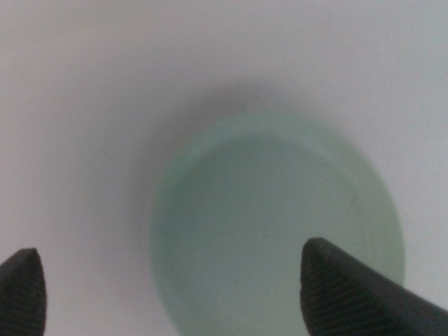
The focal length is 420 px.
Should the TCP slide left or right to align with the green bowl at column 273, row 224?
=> Right.
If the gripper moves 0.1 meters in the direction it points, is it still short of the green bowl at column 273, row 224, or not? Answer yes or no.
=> Yes.
